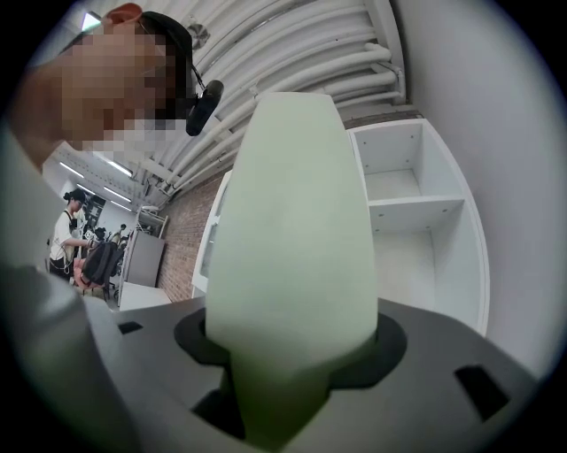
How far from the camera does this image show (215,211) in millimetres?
650

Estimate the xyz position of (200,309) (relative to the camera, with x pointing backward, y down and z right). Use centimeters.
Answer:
(-6.1, 4.8, -4.9)

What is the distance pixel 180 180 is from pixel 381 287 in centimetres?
283.0

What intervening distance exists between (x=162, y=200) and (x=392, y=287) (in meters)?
4.459

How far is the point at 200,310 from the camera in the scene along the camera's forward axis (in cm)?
6.0

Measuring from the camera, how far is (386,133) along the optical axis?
14.22 inches

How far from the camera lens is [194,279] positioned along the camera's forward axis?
0.545m

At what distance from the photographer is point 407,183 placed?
466mm

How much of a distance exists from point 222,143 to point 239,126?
44.4cm

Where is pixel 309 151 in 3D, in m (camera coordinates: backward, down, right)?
(-0.063, -0.038, 0.012)

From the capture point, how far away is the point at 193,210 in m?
1.693

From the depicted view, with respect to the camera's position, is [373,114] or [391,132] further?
[373,114]

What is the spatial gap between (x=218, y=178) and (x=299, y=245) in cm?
193.8

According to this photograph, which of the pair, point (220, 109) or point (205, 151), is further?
point (205, 151)

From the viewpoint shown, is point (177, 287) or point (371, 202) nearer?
point (371, 202)

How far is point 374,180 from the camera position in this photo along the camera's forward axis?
0.550 m

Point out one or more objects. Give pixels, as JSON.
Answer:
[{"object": "shelf", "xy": [416, 202]}]

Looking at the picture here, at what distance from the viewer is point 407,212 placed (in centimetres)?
28.4
